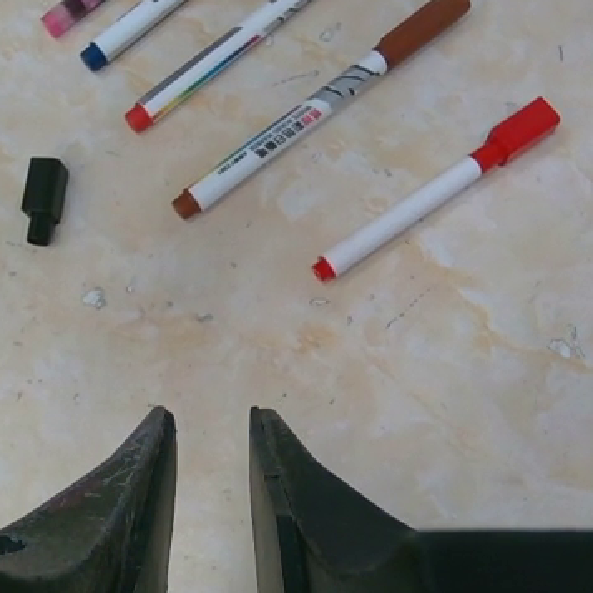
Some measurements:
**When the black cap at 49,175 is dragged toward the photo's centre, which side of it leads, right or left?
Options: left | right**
right

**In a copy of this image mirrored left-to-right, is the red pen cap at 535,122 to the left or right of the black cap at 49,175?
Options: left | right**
left

